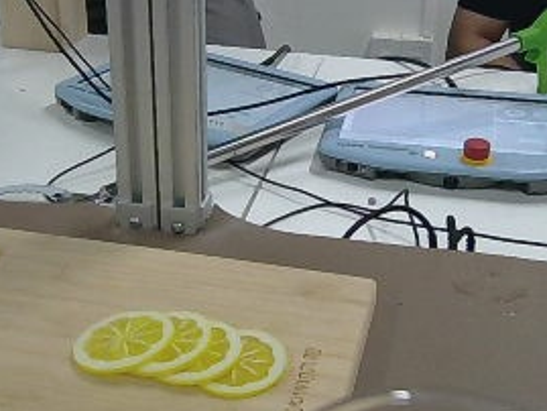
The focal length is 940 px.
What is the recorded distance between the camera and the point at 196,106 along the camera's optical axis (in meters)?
0.661

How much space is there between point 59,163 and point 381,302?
0.527 metres

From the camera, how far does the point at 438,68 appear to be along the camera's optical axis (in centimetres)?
113.4

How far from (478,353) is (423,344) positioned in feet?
0.114

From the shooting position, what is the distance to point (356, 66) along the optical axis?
1.309 meters

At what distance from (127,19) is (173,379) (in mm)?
247

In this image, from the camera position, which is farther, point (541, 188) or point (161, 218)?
point (541, 188)

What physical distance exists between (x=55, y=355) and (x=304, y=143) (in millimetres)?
583

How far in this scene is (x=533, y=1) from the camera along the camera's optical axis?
152.3cm

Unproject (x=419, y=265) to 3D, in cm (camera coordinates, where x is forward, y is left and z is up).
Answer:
(67.9, -10.6, -4.3)

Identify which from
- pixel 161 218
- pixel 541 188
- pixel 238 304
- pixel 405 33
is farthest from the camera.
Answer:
pixel 405 33

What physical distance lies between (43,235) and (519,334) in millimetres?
337

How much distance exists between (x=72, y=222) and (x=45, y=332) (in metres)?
0.148

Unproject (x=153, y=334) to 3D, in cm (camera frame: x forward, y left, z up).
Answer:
(56.5, 7.0, -7.6)

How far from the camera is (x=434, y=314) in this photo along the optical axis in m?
0.630

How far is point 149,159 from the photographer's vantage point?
2.236 feet

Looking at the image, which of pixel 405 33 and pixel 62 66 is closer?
pixel 62 66

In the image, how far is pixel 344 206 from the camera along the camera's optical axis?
3.179 feet

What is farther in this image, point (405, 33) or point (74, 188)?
point (405, 33)

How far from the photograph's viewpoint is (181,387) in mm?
538

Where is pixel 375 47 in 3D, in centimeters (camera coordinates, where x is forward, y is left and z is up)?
(261.2, -28.5, 44.3)

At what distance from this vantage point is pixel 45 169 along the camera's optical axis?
1038mm

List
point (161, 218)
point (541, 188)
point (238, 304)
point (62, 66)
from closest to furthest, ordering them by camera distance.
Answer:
point (238, 304) < point (161, 218) < point (541, 188) < point (62, 66)
